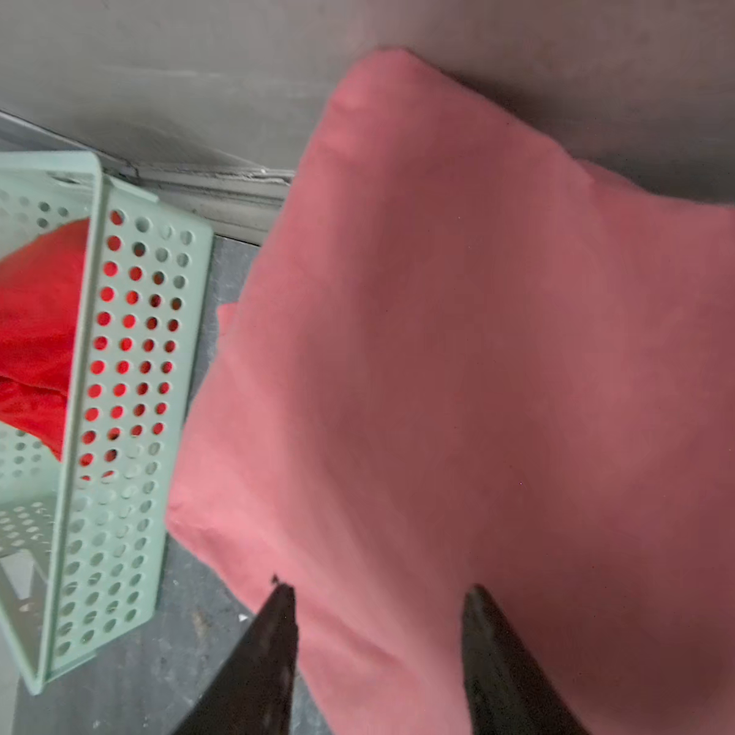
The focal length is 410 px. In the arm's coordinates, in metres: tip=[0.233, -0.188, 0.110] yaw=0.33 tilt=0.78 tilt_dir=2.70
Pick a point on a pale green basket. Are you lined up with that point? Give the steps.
Pale green basket: at (72, 577)
Where the gripper would land if lowered straight down: (376, 602)
Error right in the image ≈ -0.281 m
Error up in the image ≈ -0.076 m, ignoring height (the point only appears above the landing spot because of the viewpoint)
Image right, in the arm's axes = (cos(yaw), sin(yaw)) = (cos(0.33), sin(0.33)) = (0.946, 0.324)
Image up, in the arm's axes = (-sin(yaw), cos(yaw)) = (-0.324, 0.946)
Move = error right × image right + error up × image up = -0.281 × (0.946, 0.324) + (-0.076) × (-0.324, 0.946) = (-0.241, -0.163) m
New position = tip + move = (0.233, -0.188) + (-0.241, -0.163) = (-0.008, -0.351) m
Length of the move = √((-0.241)² + (-0.163)²) = 0.291 m
Lined up (within 0.02 m)? 0.291 ≥ 0.02, so no
